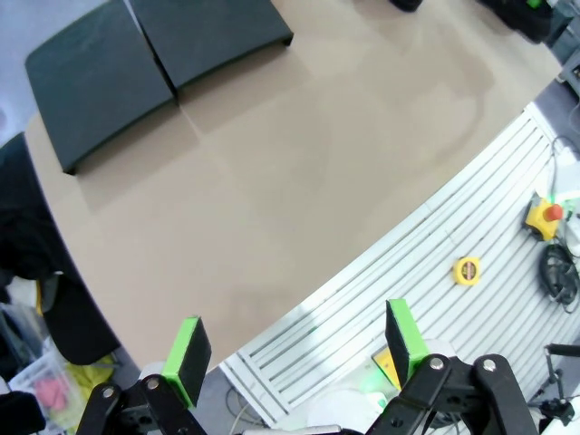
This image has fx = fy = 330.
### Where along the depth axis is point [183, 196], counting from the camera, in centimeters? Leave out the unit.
49.1

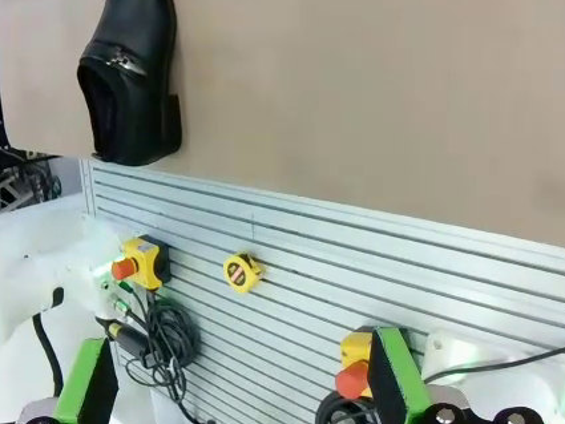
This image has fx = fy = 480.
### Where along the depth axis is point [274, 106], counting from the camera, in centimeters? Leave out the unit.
46.4

